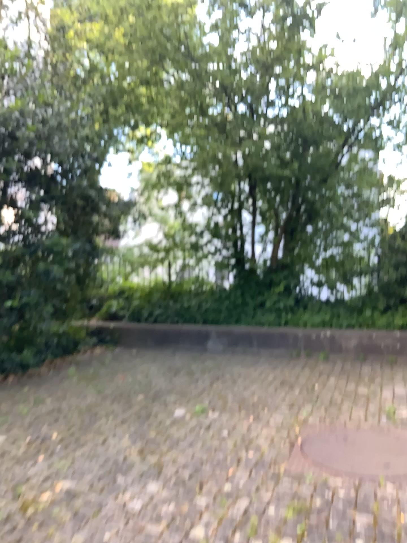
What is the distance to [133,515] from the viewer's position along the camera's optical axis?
2236mm

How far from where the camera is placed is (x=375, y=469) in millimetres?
2721

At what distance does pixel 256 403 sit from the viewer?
394 centimetres

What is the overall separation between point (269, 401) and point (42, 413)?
1900 mm

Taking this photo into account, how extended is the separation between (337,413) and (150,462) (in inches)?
65.1

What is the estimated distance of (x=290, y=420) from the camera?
11.7 ft

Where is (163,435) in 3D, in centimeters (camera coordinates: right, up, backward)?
(-28, -121, -326)

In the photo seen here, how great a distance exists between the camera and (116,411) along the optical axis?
3.72m

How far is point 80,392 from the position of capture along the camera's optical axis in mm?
4191

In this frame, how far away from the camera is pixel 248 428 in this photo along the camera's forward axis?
3.39 m

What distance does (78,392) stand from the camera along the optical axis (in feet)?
13.8

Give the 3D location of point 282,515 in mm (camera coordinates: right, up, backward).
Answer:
(387, -1218, -2223)

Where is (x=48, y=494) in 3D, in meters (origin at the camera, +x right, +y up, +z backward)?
(-0.83, -1.23, -2.45)

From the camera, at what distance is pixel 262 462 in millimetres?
2828

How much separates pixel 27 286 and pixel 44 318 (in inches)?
14.2
